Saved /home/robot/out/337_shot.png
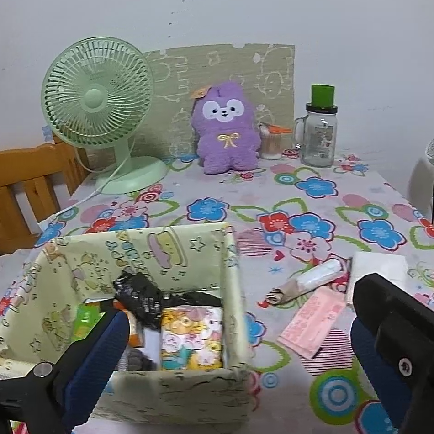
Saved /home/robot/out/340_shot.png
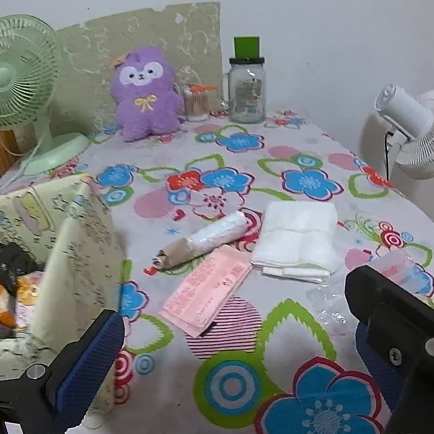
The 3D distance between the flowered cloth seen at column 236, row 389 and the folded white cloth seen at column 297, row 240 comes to 5.3 inches.
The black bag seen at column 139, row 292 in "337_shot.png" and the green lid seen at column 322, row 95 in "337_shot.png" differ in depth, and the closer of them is the black bag.
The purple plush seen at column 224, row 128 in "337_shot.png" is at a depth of 22.9 inches.
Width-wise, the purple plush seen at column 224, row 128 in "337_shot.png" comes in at 5.4 inches.
